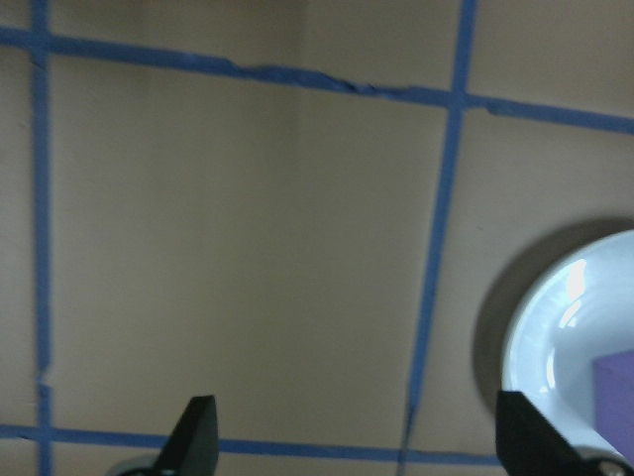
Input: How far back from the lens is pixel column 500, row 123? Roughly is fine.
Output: approx. 300 millimetres
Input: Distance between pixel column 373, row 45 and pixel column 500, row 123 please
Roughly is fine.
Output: approx. 98 millimetres
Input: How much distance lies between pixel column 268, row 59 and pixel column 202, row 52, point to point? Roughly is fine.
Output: approx. 40 millimetres
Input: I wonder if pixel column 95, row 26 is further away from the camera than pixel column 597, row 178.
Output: no
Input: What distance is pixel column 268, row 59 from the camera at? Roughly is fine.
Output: approx. 279 millimetres
